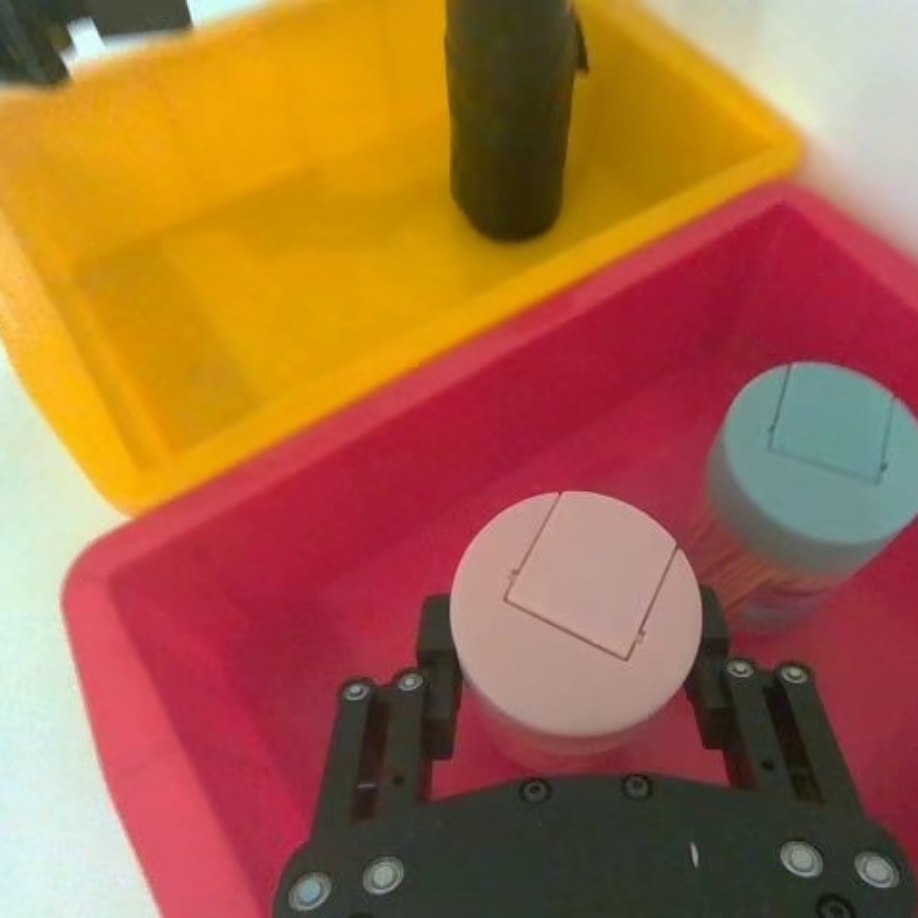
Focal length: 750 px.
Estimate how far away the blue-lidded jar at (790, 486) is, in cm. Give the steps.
Real size ≈ 4.5 cm
Edges: (725, 421), (866, 562)
Size in pixels = sqrt((866 - 725)^2 + (562 - 421)^2) = 199 px
Distance from the camera = focal length * real size / size in pixels = 750 * 4.5 / 199 = 17.0 cm
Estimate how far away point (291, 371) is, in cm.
27.9
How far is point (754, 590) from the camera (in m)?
0.20
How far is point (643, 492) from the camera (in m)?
0.26
